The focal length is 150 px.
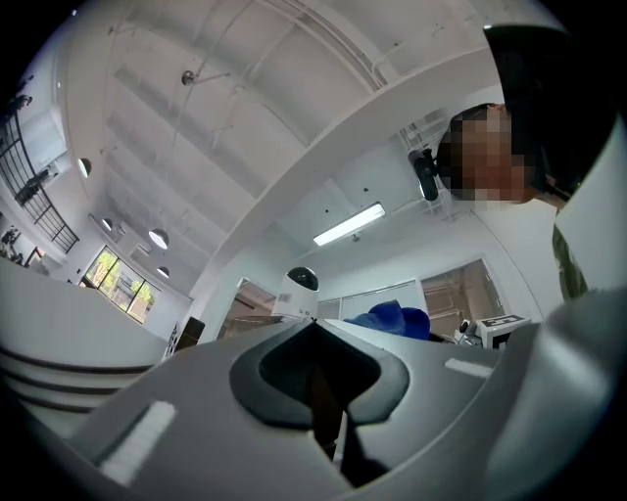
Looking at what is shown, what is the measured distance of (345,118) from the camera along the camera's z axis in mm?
620

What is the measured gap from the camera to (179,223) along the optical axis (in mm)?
3341

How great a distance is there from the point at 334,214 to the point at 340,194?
0.549 m

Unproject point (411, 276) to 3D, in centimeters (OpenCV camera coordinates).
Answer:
(150.4, 42.0, 200.5)

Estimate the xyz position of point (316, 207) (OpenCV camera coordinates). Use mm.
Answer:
(68, -831, 2914)

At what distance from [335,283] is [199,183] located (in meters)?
3.627

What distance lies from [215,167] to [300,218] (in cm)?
203.8

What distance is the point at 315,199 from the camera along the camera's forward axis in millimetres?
2760

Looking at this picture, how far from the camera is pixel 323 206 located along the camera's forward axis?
2868 mm

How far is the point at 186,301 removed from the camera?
15.159 ft

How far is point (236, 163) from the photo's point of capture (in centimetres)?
234.7

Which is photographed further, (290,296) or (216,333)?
(216,333)

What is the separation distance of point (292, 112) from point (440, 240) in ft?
9.799

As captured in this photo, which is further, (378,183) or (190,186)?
(190,186)

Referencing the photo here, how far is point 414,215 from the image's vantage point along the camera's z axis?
2.420 metres

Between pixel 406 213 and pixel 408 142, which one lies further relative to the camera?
pixel 406 213

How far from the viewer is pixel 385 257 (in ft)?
8.258

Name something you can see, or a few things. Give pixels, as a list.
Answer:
- cloth (397, 318)
